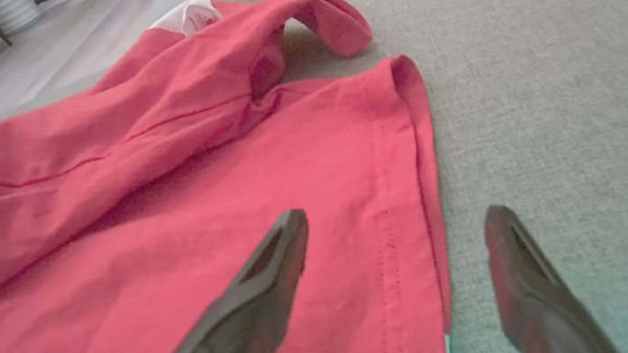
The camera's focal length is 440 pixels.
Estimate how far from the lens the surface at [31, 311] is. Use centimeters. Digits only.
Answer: 18.0
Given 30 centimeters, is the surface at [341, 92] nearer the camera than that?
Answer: Yes.
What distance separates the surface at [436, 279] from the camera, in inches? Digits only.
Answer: 5.2
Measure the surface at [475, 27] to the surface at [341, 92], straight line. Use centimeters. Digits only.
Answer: 8.6
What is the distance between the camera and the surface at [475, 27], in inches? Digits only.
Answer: 8.8
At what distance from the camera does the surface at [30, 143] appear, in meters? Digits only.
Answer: 0.223
